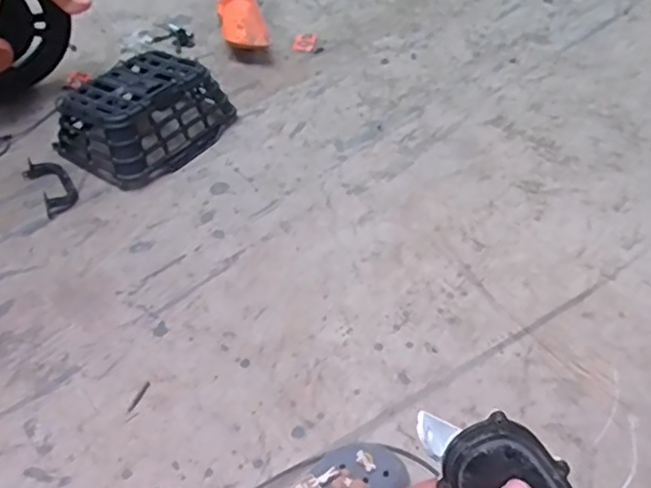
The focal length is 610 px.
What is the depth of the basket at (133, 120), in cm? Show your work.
Endpoints: (59, 155), (210, 73)
True span: about 34.4 cm
Span in pixels = sqrt((210 - 59)^2 + (155 - 73)^2) = 172 px
Distance = focal length * true span / span in pixels = 610 * 34.4 / 172 = 122.0 cm
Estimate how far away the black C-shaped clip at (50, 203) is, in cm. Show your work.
Endpoints: (29, 158), (62, 212)
True span: about 12.1 cm
Span in pixels = sqrt((62 - 29)^2 + (212 - 158)^2) = 63 px
Distance = focal length * true span / span in pixels = 610 * 12.1 / 63 = 117.2 cm
